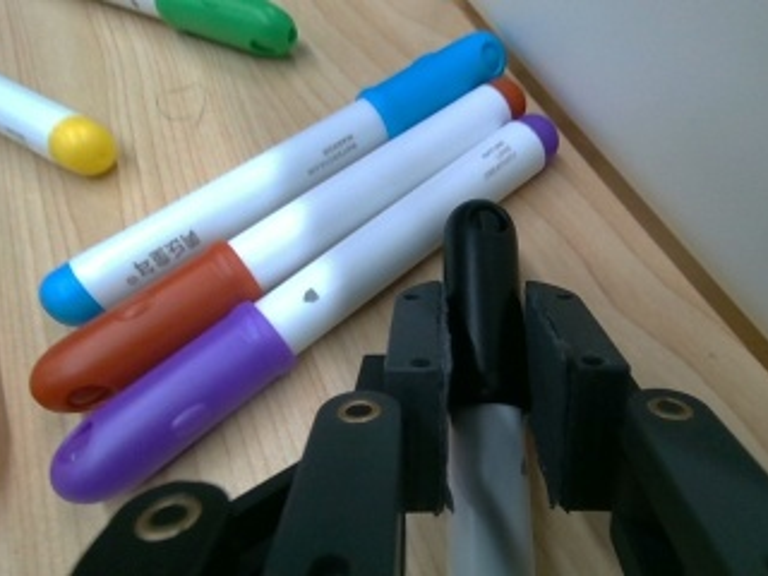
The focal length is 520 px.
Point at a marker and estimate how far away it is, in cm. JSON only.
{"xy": [126, 262], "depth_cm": 11.5}
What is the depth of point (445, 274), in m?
0.104
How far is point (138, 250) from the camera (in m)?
0.116
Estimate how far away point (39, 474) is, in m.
0.106
